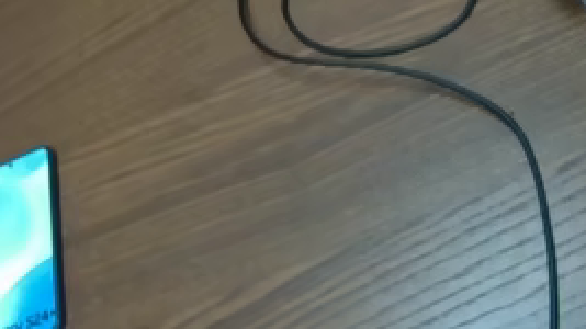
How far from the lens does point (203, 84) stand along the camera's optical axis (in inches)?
22.76

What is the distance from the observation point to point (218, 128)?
555 mm

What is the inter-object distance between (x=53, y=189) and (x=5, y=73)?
154 millimetres

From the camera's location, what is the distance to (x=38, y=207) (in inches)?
22.89

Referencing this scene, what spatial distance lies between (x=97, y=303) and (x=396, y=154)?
0.786 ft

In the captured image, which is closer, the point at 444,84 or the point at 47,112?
the point at 444,84

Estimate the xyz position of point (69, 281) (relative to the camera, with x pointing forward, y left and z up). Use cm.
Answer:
(55.0, 16.4, -8.6)

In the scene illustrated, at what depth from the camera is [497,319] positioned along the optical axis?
16.58 inches

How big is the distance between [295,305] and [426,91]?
0.173 m

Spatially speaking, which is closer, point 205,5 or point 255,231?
point 255,231

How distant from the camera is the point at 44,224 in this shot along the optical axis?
1.875ft

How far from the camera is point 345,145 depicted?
19.93 inches

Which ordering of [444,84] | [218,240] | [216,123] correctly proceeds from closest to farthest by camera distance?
[444,84] → [218,240] → [216,123]

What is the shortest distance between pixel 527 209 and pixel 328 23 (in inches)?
8.56

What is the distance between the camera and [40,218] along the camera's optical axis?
1.887 feet

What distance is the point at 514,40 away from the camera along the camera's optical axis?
0.486 m

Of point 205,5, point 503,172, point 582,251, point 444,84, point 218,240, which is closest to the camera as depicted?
point 582,251

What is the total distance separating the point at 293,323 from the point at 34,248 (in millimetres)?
222

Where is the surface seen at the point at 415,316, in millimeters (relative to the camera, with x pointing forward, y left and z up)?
(441, -76, -93)

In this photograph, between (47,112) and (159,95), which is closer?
(159,95)

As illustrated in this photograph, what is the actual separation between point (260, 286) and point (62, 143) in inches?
9.05

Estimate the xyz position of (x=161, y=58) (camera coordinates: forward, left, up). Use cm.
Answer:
(60.6, 10.9, 9.0)

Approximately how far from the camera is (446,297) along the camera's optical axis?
1.435 feet
